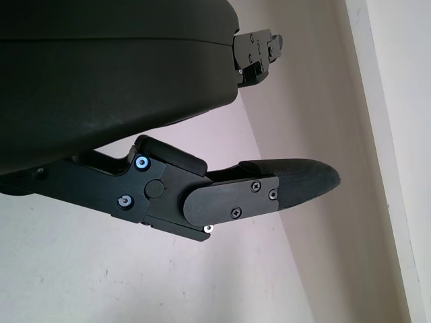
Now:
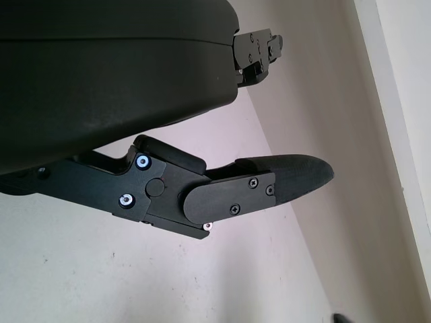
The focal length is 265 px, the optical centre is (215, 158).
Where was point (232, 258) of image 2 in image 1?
[220, 272]
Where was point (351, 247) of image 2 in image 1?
[337, 260]
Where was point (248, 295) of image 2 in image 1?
[234, 308]
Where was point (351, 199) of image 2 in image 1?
[339, 213]
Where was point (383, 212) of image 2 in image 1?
[368, 227]
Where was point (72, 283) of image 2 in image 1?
[65, 302]
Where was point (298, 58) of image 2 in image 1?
[294, 74]
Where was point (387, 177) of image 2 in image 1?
[374, 194]
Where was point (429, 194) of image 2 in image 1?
[412, 212]
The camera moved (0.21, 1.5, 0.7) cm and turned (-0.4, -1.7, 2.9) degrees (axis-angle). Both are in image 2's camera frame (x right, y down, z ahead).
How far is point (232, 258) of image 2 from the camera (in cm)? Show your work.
In image 1: (220, 272)
Lens distortion: small
Without the rotation = (220, 272) rotated by (0.4, 1.7, -2.9) degrees = (234, 269)
Parallax in y = 269 - 258 = 11 px
Pixels from centre = 269 - 158 = 111 px
Depth = (focal length * move down - pixels from centre * move ahead) / parallax = (265 * 1.5 - 111 * 0.7) / 11 = (397.5 - 77.7) / 11 = 319.8 / 11 = 29.1 cm
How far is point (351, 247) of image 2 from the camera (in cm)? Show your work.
In image 1: (337, 260)
Lens distortion: small
Without the rotation = (337, 260) rotated by (0.4, 1.7, -2.9) degrees = (351, 253)
Parallax in y = 253 - 247 = 6 px, too small to triangulate
Depth by eye ~ 60.0 cm
